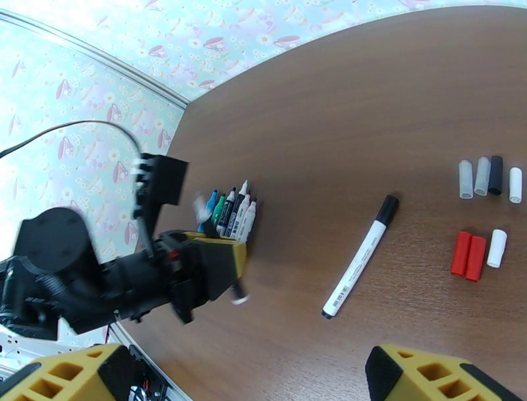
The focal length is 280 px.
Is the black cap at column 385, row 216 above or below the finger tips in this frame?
The black cap at column 385, row 216 appears above the finger tips in the frame.
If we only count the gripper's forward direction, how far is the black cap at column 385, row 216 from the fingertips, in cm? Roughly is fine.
18 cm forward.
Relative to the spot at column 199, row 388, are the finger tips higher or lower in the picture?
In the picture, the finger tips appear higher than the spot at column 199, row 388.
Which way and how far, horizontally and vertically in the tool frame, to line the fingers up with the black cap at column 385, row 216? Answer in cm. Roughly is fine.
The sideways and vertical offset from the gripper's axis to the black cap at column 385, row 216 is 13 cm right and 3 cm down.
